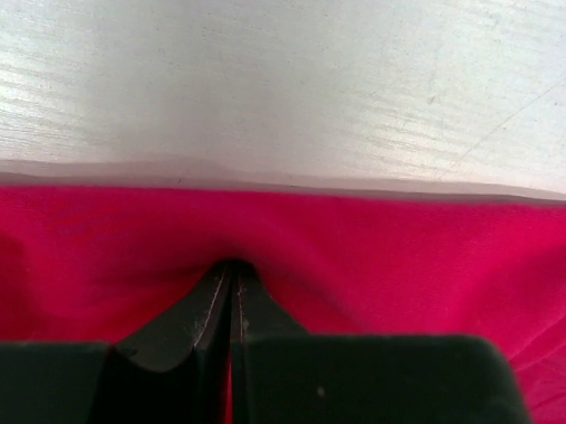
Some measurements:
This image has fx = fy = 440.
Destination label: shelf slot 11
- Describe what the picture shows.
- A black gripper is close to a bright pinkish-red piece of fabric lying on a pale, lightly scratched surface.
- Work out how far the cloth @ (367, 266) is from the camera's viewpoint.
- 157 mm
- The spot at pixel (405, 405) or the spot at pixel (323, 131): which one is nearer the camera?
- the spot at pixel (405, 405)
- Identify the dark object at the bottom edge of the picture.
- It is the black gripper of the robot or hand-held device.
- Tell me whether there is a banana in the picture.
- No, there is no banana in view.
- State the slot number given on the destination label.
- Slot 11
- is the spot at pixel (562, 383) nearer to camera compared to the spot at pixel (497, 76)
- no
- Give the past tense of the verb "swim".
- Swam
